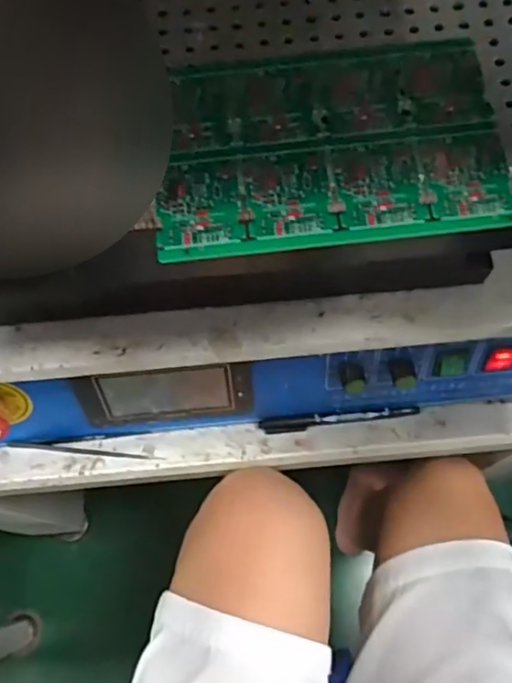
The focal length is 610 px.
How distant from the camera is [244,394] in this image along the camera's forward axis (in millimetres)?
494

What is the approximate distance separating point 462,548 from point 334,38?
42.8 centimetres

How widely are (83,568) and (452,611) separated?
70.4 centimetres

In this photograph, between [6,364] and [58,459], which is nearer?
[6,364]

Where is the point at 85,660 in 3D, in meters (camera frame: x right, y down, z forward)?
(-0.282, 0.528, 1.003)

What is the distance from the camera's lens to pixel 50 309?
0.400m

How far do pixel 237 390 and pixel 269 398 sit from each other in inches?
1.48

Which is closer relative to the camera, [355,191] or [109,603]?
[355,191]

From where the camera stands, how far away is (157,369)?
40.7 centimetres

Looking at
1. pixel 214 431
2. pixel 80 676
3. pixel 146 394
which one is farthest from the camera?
pixel 80 676

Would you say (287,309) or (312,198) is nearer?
(312,198)

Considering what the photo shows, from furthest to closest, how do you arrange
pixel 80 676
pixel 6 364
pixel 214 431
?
pixel 80 676 > pixel 214 431 > pixel 6 364

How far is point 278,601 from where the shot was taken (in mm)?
484

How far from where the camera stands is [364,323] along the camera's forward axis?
41.1 centimetres

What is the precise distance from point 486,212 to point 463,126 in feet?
0.122

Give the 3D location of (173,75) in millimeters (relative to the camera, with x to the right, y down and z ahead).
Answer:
(-32, -104, 243)

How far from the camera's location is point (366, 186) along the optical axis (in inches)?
8.84

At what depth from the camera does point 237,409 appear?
508mm

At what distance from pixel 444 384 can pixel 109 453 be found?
292 millimetres

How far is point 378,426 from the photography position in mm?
534

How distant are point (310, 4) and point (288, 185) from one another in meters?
0.089

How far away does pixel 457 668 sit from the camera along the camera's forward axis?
18.65 inches

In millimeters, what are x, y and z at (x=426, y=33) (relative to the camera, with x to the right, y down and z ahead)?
(69, -124, 251)
